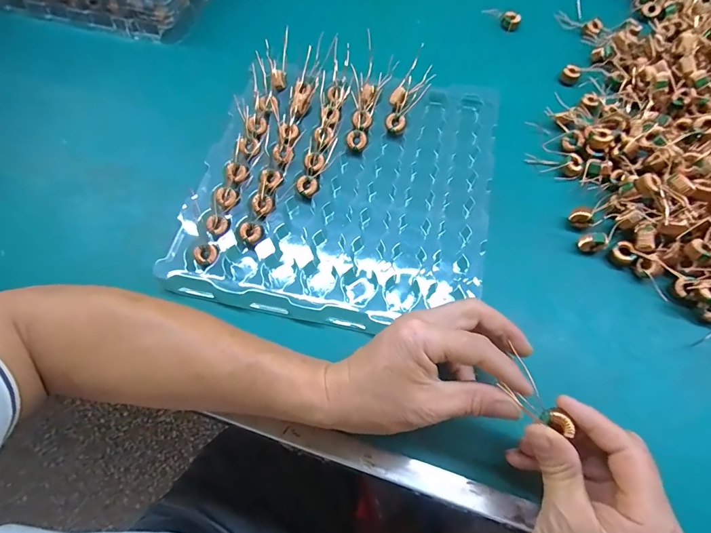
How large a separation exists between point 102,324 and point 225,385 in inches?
3.64

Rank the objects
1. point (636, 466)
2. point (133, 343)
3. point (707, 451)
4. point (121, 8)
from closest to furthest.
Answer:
point (636, 466), point (133, 343), point (707, 451), point (121, 8)

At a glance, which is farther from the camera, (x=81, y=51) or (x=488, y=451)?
(x=81, y=51)

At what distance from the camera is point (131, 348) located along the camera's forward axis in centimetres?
25.7

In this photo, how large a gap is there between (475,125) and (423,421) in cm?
31.7

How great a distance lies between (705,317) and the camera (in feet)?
1.039

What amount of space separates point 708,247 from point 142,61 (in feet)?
2.192

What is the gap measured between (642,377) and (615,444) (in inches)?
5.01

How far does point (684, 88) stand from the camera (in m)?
0.387

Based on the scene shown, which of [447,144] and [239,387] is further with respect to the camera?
[447,144]

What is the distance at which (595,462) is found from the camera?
0.814 ft

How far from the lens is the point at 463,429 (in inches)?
11.59

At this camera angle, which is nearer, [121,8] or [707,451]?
[707,451]

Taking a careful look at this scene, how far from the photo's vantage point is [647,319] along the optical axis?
33.2cm

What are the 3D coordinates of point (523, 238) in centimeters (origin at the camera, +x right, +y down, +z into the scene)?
(16.2, -2.7, 36.5)

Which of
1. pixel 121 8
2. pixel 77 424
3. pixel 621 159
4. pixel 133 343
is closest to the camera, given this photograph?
pixel 133 343

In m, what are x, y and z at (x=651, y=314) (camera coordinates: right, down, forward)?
(0.261, 0.042, 0.333)

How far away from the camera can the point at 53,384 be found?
26.8 cm

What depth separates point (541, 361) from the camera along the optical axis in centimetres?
33.5

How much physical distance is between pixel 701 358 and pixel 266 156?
16.88 inches

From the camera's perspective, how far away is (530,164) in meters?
0.393

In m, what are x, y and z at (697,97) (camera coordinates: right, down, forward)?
(0.341, -0.169, 0.377)

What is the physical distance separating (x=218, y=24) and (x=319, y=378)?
48.9cm
